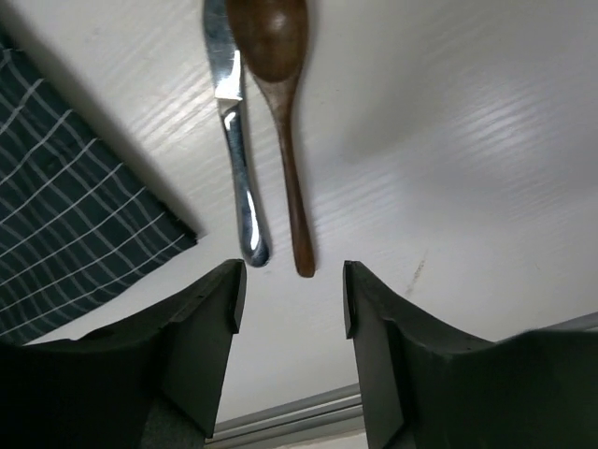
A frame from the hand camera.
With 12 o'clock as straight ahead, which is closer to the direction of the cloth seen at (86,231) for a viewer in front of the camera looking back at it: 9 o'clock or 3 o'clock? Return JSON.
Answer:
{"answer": "3 o'clock"}
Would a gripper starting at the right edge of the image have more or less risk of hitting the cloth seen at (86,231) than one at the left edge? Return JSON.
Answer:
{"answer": "less"}
